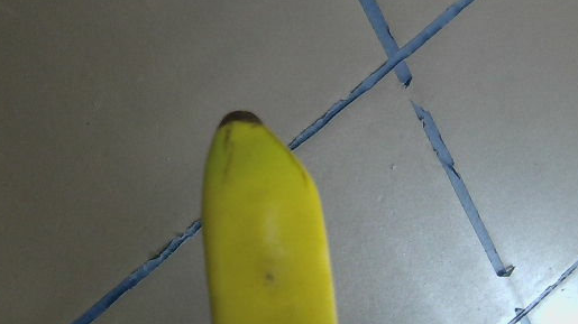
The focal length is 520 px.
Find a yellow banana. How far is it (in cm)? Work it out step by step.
Position in the image: (272, 292)
Edges: (205, 249), (326, 237)
Size in the image = sqrt((326 - 205)^2 + (249 - 237)^2) = 122 px
True size: about 3.4 cm
Distance = focal length * true size / size in the image = 520 * 3.4 / 122 = 14.5 cm
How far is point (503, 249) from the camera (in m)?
0.508
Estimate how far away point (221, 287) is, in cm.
14.0
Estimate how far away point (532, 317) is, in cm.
58.6
